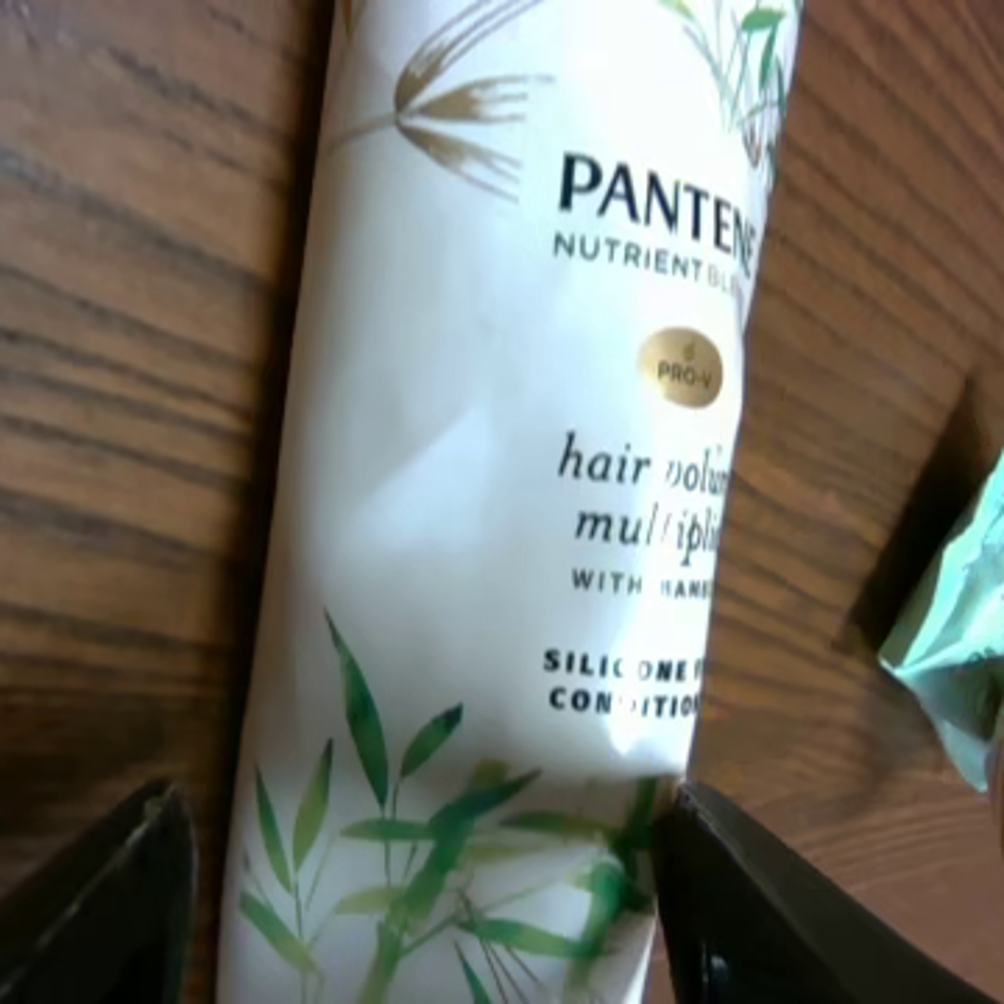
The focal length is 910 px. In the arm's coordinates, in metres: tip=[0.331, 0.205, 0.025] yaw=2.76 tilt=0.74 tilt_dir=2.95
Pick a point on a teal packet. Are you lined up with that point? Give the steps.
Teal packet: at (997, 589)
Spot straight below the gripper: (419, 830)
Error right in the picture: about 0.193 m
Error up in the picture: about -0.027 m (measured in the arm's xy plane; from this camera angle, the point appears above the landing spot)
Picture right, in the arm's axes = (cos(yaw), sin(yaw)) = (cos(2.76), sin(2.76)) = (-0.928, 0.372)
Picture up, in the arm's axes = (-sin(yaw), cos(yaw)) = (-0.372, -0.928)
Move = error right * picture right + error up * picture up = 0.193 * (-0.928, 0.372) + (-0.027) * (-0.372, -0.928) = (-0.169, 0.097) m
Goal = tip + move = (0.331, 0.205) + (-0.169, 0.097) = (0.162, 0.302) m
Distance to move = sqrt((-0.169)^2 + 0.097^2) = 0.195 m
Lined up (within 0.02 m)? 0.195 >= 0.02, so no
